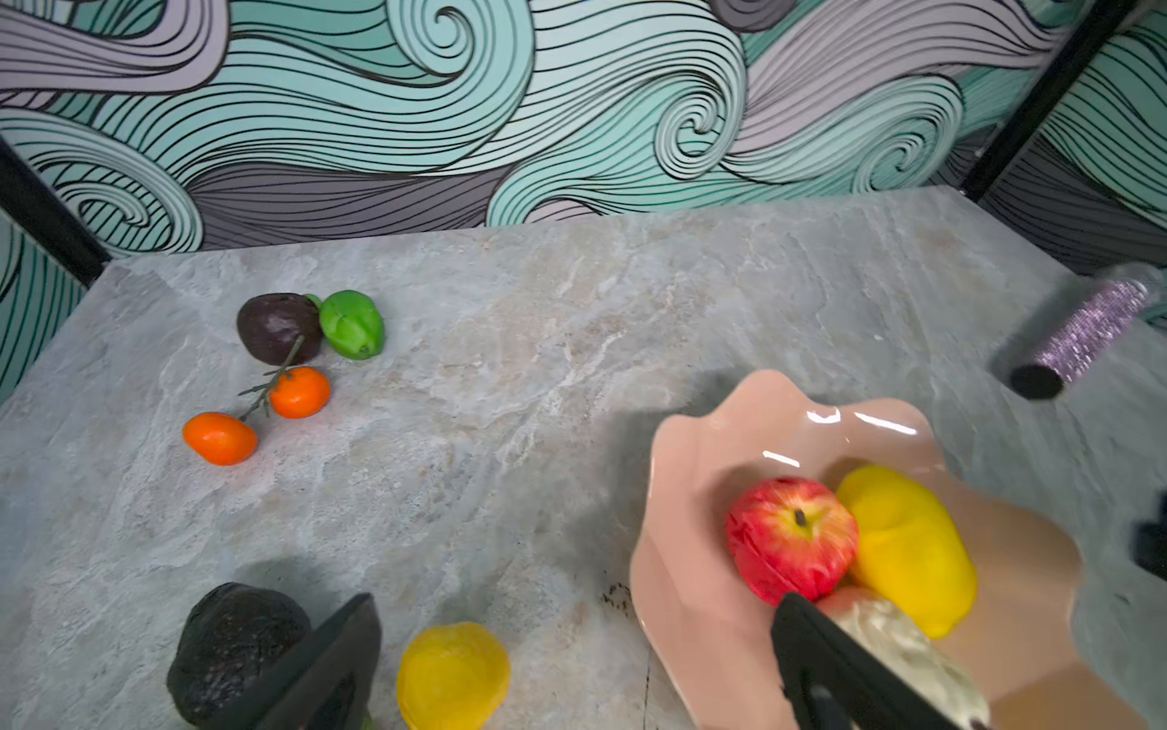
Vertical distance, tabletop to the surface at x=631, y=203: 0 centimeters.
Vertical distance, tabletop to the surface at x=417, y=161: 6 centimeters.
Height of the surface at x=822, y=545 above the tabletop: 7 centimeters.
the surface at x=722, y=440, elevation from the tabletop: 4 centimeters.
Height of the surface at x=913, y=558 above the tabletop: 7 centimeters.
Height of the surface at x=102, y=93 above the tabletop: 14 centimeters.
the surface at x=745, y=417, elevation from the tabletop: 5 centimeters.
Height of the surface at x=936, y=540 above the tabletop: 7 centimeters.
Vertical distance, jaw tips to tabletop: 19 centimeters.
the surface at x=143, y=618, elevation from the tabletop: 0 centimeters.
